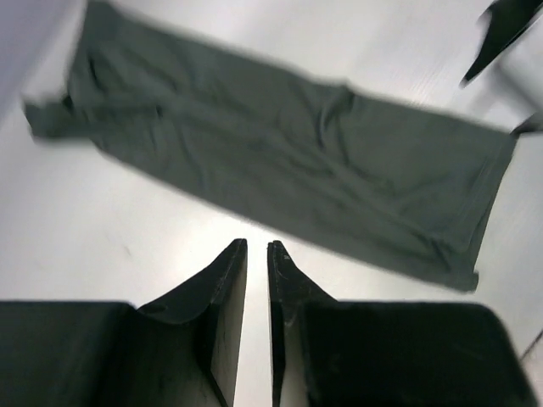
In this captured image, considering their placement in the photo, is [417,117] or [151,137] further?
[151,137]

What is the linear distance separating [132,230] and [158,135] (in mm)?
127

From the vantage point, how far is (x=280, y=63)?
405mm

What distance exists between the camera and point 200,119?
0.403 meters

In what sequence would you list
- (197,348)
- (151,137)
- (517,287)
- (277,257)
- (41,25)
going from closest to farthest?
(197,348)
(277,257)
(517,287)
(151,137)
(41,25)

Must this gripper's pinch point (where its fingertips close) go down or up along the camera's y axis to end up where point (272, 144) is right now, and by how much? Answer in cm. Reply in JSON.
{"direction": "up", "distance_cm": 9.1}

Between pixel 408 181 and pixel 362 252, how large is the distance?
0.303 feet

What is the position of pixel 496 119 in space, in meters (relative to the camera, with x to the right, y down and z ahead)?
(0.244, -0.095, 0.349)

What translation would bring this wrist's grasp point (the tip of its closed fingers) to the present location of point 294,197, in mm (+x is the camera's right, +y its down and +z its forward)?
(36, -29, 233)

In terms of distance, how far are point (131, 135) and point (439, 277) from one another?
1.334ft

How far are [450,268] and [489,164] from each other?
115 millimetres

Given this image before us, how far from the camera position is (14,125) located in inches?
19.34

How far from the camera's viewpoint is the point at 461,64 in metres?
0.361

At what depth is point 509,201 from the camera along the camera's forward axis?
0.340 metres

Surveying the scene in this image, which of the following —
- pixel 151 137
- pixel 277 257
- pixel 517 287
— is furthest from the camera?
pixel 151 137

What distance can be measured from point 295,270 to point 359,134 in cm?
30.6

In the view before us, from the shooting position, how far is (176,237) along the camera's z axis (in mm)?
416

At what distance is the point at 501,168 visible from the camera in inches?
13.29

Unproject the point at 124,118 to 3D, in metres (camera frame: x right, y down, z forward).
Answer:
(-0.190, -0.120, 0.436)

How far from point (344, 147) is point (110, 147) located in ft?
1.006

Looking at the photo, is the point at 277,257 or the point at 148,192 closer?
the point at 277,257

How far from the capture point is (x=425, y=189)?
0.354 metres

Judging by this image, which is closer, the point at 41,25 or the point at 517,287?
the point at 517,287

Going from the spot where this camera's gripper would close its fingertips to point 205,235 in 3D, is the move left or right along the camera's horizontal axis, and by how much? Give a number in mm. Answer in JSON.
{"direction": "left", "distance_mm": 71}

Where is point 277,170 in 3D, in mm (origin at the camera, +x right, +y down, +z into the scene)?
(11, -45, 387)

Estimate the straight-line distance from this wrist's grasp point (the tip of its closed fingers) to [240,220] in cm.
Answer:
25.2

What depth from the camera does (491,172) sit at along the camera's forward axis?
0.338 metres
